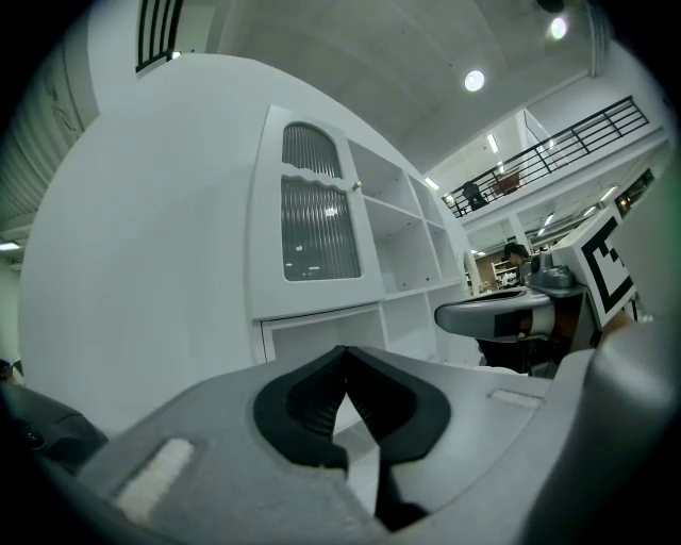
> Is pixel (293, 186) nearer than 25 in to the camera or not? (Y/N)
Y
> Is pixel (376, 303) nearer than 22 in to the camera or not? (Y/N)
Y
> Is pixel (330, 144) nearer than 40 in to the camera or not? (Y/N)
Y
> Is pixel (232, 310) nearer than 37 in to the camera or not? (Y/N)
Y
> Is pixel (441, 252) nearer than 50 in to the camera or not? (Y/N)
Y
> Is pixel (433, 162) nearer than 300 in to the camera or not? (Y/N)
Y
